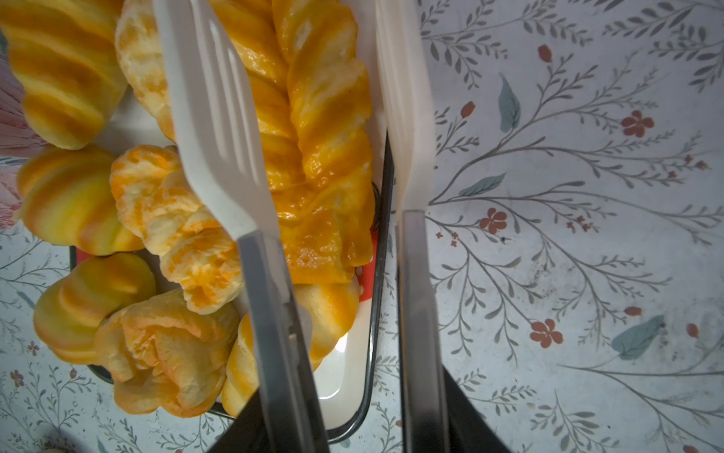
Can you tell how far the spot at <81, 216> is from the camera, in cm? 16.9 centimetres
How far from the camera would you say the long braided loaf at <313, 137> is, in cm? 14.3 centimetres
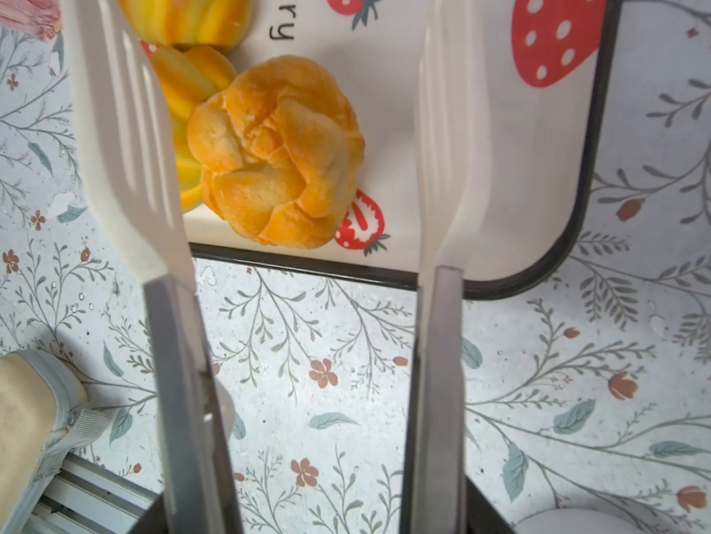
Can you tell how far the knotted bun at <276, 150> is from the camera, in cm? 16.9 centimetres
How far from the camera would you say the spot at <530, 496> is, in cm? 20.0 centimetres
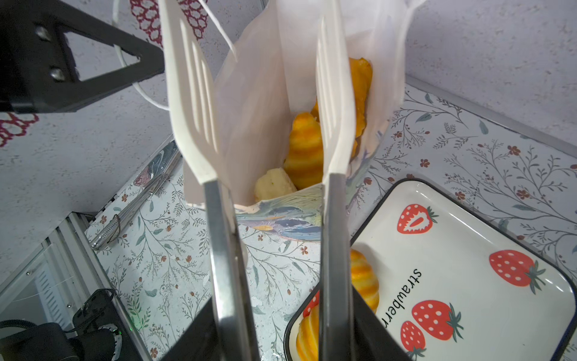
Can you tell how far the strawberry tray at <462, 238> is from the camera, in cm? 32.3 centimetres
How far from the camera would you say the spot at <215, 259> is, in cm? 6.8 centimetres
